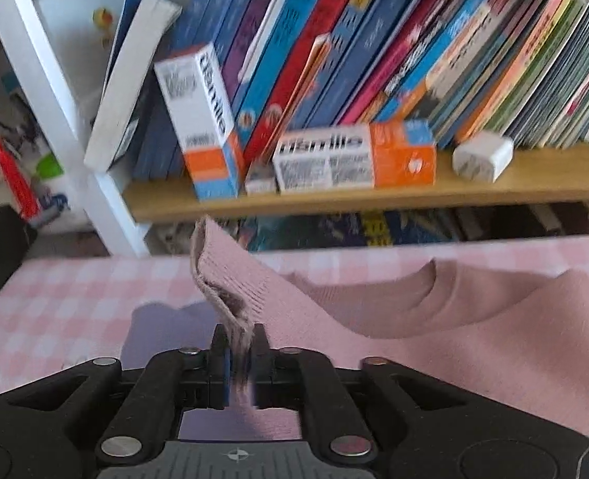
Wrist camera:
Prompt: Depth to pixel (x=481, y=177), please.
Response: roughly 12.5 inches

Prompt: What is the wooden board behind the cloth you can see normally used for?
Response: It is a shelf, used for holding things such as books.

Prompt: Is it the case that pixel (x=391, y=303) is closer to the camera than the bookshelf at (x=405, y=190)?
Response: yes

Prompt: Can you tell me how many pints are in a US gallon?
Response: Eight pints

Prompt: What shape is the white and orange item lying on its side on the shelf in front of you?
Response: It is a rectangular box shape.

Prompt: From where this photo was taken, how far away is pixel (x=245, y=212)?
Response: roughly 14.5 inches

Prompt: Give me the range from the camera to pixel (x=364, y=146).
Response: roughly 12.8 inches

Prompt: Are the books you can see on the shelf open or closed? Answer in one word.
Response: Closed

